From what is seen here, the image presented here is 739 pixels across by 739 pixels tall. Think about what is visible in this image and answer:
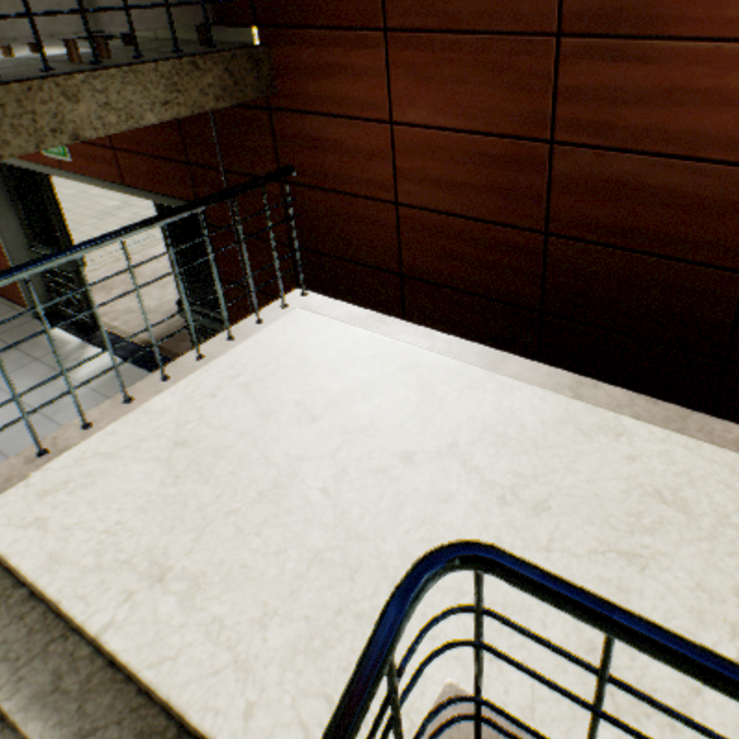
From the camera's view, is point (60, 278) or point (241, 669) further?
point (60, 278)

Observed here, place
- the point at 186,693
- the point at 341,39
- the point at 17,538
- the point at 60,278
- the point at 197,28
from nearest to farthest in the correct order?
the point at 186,693
the point at 17,538
the point at 341,39
the point at 197,28
the point at 60,278

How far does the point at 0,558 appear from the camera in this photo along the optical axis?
9.41ft

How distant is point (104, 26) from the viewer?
3161 millimetres

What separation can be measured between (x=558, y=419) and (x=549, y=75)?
5.80 feet

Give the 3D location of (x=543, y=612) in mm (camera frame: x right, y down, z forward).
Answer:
(673, 900, 2316)

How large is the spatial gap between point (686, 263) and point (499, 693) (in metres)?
2.01

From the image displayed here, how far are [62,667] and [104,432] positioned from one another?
3.92ft

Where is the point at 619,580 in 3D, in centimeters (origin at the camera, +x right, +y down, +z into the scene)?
(100, 82, 237)

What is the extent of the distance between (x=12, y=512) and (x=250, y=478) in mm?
1068

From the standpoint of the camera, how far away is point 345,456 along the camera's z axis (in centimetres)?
311

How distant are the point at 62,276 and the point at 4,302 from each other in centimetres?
144

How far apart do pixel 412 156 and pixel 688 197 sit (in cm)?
155

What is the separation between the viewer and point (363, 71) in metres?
3.24

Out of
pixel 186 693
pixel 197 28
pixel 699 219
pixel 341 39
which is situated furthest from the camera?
pixel 197 28

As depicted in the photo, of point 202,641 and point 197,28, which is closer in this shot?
point 202,641

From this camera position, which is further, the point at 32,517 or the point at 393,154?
the point at 393,154

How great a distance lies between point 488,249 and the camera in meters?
3.36

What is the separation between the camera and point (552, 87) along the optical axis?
263cm

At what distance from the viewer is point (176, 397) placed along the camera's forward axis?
12.0 feet

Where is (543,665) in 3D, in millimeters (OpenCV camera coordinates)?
(623, 1016, 2164)

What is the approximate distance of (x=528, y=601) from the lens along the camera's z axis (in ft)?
7.74

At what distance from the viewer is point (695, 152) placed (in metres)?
2.38
